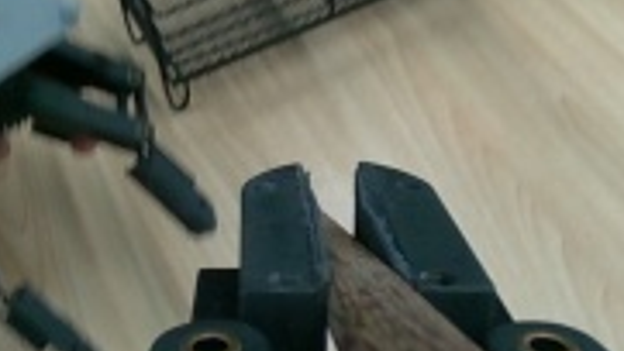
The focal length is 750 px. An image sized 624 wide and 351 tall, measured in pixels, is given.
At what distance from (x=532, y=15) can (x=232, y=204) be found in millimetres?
212

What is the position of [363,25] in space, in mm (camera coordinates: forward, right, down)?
(451, 30, -89)

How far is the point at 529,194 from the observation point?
0.38m

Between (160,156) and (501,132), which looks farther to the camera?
(501,132)

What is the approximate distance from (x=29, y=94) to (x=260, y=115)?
0.17 metres

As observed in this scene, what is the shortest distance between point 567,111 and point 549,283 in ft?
0.34

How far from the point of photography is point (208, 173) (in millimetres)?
395

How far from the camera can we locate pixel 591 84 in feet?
1.37

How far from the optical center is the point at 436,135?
1.317 feet

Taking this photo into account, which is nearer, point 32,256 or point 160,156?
point 160,156

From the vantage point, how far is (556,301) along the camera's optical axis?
1.128 ft

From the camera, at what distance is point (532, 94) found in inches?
16.32

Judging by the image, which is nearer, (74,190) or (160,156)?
(160,156)

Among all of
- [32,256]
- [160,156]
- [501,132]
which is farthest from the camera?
[501,132]

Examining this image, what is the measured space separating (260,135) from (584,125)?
0.558 feet

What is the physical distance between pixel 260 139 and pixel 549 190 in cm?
15.0

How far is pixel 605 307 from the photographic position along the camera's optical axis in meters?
0.34

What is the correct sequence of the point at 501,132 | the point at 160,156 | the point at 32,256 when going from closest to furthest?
the point at 160,156 < the point at 32,256 < the point at 501,132

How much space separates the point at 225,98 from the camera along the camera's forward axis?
42.3cm

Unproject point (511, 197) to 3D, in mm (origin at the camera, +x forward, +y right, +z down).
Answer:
(376, 98, 11)

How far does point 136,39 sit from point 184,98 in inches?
2.29

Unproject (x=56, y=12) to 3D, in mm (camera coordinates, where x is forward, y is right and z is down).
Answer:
(224, -78, -50)

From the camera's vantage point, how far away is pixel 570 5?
0.45 metres
